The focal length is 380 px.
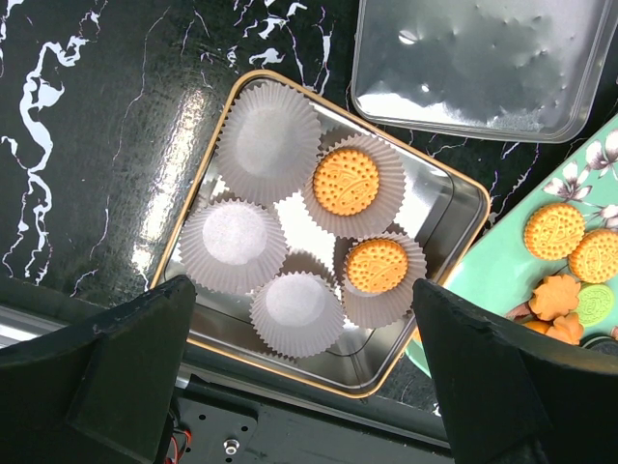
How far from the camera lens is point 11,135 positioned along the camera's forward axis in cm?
25.6

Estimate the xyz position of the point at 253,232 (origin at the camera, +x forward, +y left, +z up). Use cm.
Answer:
(27.8, 4.2, 0.2)

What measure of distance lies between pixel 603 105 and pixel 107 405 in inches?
14.74

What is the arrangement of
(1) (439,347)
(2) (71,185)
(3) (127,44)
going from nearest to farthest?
(1) (439,347), (3) (127,44), (2) (71,185)

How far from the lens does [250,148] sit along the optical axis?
0.886 ft

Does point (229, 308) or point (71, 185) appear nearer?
point (71, 185)

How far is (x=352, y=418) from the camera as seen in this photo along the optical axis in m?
0.381

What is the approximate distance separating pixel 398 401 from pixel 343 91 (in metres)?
0.287

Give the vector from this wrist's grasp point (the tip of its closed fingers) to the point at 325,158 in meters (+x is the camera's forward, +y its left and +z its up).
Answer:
(0.119, -0.013, 0.074)

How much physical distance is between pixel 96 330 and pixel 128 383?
17 mm

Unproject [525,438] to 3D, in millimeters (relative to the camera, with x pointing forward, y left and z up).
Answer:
(73, -42, -40)

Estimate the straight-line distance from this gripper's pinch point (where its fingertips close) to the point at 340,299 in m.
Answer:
0.158

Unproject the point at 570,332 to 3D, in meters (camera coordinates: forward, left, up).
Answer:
(0.318, -0.222, -0.082)

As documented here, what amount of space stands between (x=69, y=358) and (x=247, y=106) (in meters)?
0.209

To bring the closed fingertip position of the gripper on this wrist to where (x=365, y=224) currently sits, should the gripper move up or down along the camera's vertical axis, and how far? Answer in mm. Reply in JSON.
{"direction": "up", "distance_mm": 27}

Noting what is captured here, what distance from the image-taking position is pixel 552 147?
29.9cm

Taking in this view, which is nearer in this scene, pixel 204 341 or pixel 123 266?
pixel 204 341

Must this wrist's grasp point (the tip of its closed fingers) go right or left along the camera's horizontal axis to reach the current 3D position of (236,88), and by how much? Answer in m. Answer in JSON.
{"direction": "left", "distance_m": 0.040}

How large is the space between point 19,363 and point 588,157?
1.221 ft

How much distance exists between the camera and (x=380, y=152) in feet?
0.871

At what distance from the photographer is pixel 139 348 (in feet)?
0.331

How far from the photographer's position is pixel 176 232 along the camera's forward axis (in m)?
0.233

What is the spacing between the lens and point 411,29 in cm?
25.9

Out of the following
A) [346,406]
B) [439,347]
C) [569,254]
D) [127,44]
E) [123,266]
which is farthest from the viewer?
[346,406]

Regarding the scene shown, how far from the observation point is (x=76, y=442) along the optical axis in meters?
0.075

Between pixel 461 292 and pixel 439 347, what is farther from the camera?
pixel 461 292

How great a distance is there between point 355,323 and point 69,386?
0.785 feet
